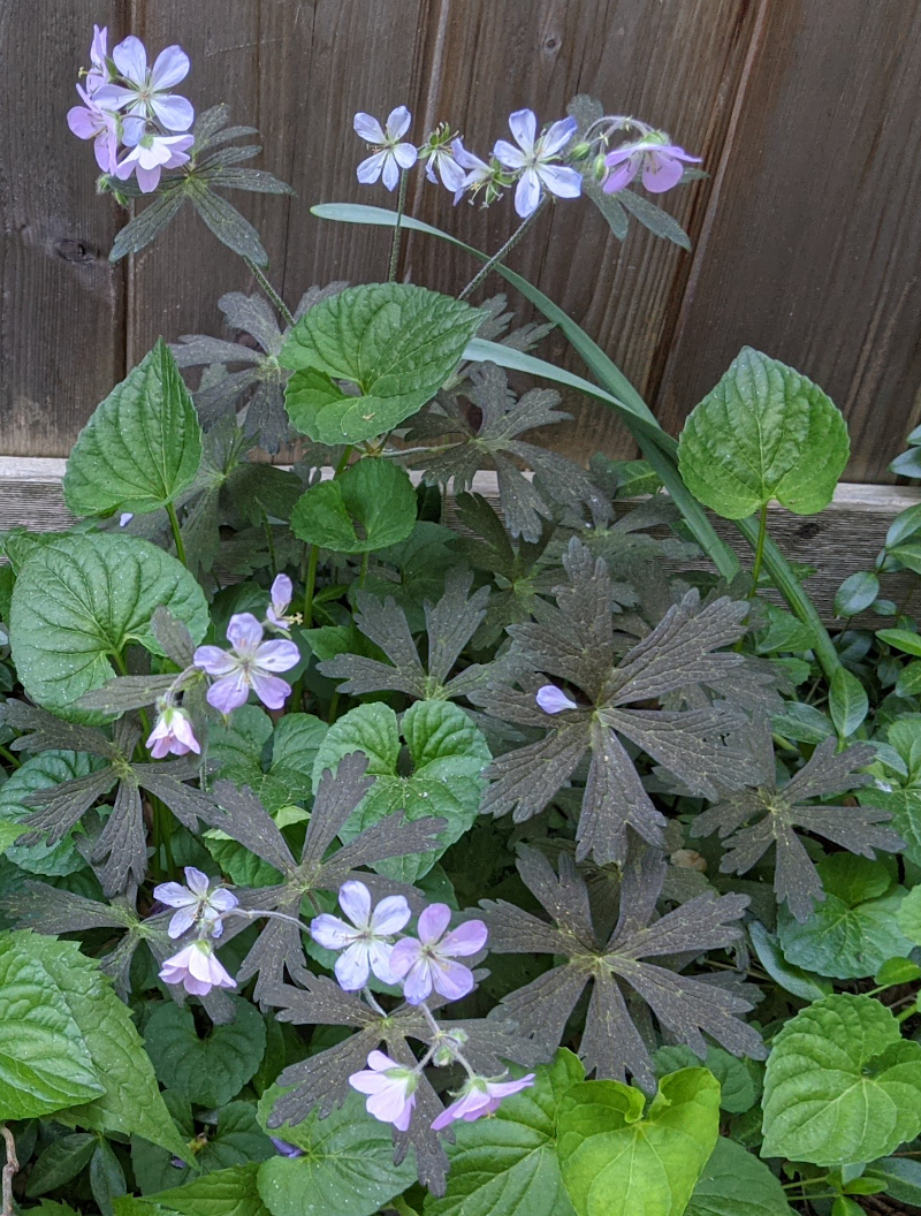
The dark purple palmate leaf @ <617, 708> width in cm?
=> roughly 9.1 centimetres
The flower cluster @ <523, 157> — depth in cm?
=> roughly 51.9 centimetres
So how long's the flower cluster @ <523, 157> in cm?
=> roughly 10.6 centimetres
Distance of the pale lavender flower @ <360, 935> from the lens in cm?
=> roughly 44.5 centimetres
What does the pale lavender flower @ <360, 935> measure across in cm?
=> roughly 2.8 centimetres
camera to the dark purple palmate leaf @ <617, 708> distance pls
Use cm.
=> roughly 50.0 centimetres
